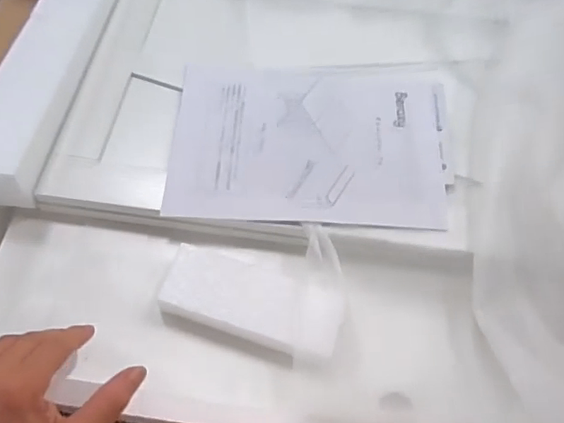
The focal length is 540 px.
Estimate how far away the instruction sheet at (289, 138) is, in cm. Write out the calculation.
Edge pixels: (173, 138), (449, 151)
Physical size ≈ 30.1 cm
Size in pixels = sqrt((449 - 173)^2 + (151 - 138)^2) = 276 px
Distance = focal length * physical size / size in pixels = 540 * 30.1 / 276 = 58.9 cm
